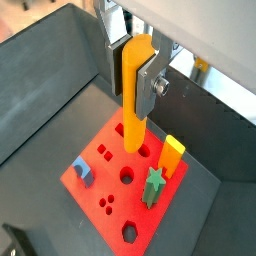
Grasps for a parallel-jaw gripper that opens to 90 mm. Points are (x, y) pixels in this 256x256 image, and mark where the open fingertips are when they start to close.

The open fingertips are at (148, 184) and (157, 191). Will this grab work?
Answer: No

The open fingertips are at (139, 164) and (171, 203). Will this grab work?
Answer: Yes

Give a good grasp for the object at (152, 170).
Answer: [[140, 176], [167, 195]]

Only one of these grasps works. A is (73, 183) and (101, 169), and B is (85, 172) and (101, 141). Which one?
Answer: A

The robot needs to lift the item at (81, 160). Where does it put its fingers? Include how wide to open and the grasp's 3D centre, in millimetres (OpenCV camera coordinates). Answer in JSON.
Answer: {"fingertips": [[78, 181], [91, 165]], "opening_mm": 40, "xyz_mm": [-95, 80, 369]}

